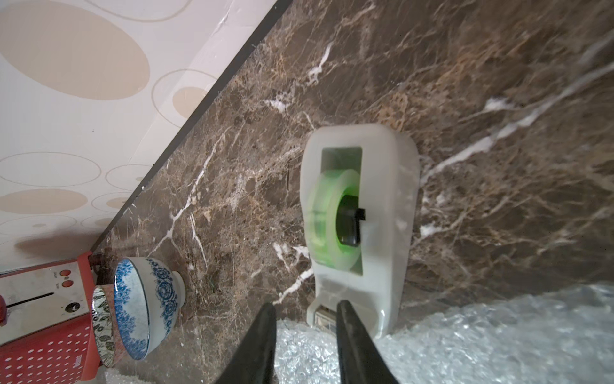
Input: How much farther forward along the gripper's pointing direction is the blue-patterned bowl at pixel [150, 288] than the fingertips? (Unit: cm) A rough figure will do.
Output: roughly 11cm
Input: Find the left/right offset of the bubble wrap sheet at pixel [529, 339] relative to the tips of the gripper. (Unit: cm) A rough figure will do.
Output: right by 11cm
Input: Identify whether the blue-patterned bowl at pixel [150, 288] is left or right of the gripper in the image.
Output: left
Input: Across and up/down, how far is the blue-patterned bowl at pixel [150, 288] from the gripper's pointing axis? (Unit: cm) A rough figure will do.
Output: left by 18cm / down by 11cm
